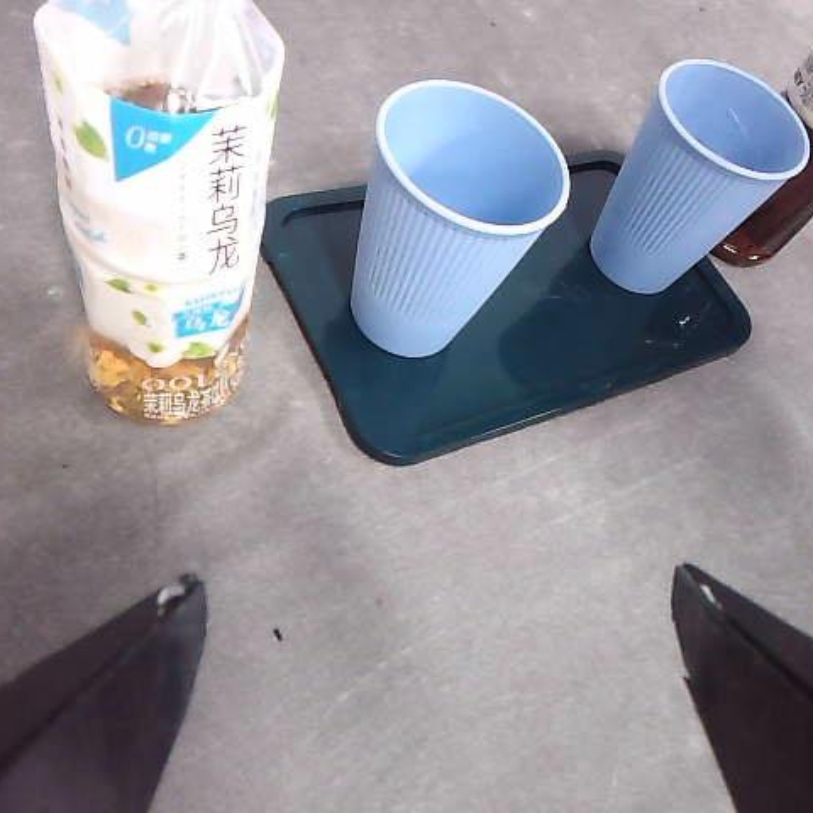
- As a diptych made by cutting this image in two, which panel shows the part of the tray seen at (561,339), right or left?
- right
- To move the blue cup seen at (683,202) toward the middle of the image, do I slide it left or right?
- left
